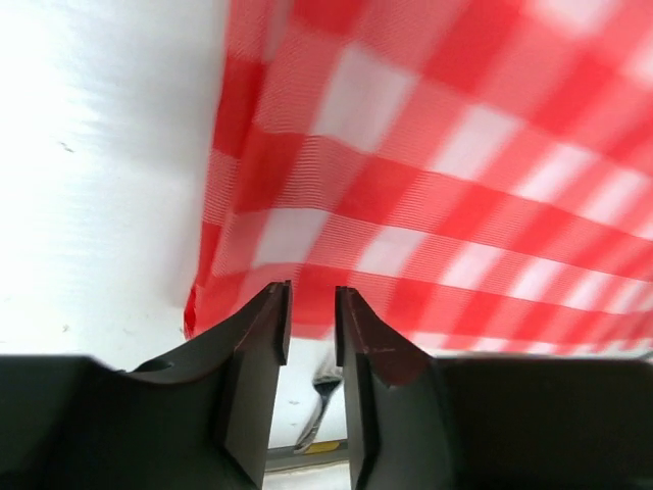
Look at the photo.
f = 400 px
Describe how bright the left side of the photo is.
Very bright, nearly washed out
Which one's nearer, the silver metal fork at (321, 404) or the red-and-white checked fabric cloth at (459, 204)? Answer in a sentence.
The red-and-white checked fabric cloth is nearer the lens.
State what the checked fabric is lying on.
A white surface
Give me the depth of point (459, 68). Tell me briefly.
5.8 inches, roughly.
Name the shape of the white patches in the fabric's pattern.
Roughly square or rectangular
